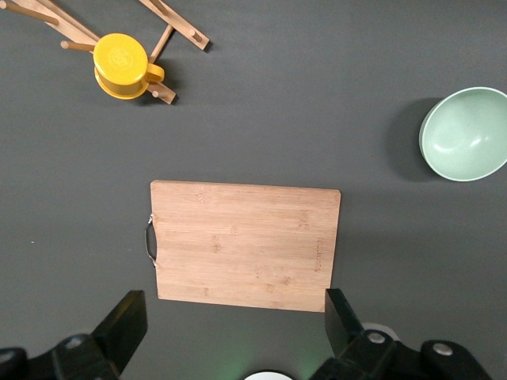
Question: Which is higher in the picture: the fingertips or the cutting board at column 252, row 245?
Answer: the cutting board at column 252, row 245

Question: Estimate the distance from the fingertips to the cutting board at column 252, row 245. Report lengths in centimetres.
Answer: 39.6 centimetres

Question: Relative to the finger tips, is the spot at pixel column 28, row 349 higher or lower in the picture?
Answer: lower

